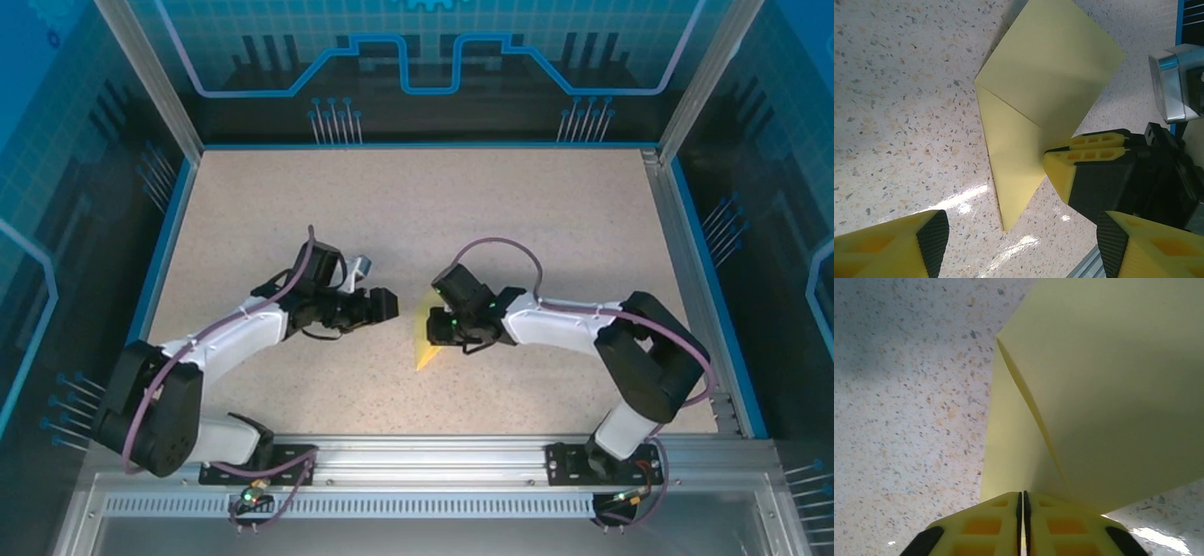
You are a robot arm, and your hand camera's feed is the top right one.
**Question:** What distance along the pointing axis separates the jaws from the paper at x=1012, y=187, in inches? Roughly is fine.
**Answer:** roughly 4in

